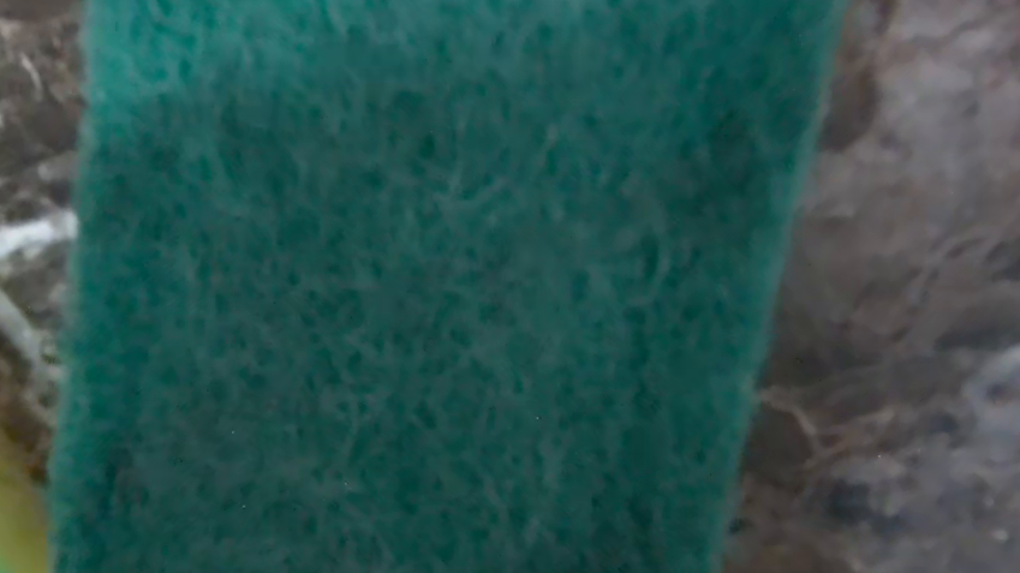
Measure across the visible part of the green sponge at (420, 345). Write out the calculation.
True span ≈ 6.6 cm
Edges: (71, 314), (753, 375)
Apparent span = √((753 - 71)² + (375 - 314)²) = 685 px
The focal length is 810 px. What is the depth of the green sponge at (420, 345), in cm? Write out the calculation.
Distance from the camera = focal length · true span / apparent span = 810 · 6.6 / 685 = 7.8 cm
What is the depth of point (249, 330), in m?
0.080
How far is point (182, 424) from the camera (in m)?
0.083
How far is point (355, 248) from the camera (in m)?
0.077
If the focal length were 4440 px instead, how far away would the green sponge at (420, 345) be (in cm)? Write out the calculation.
Distance from the camera = focal length · true span / apparent span = 4440 · 6.6 / 685 = 42.8 cm
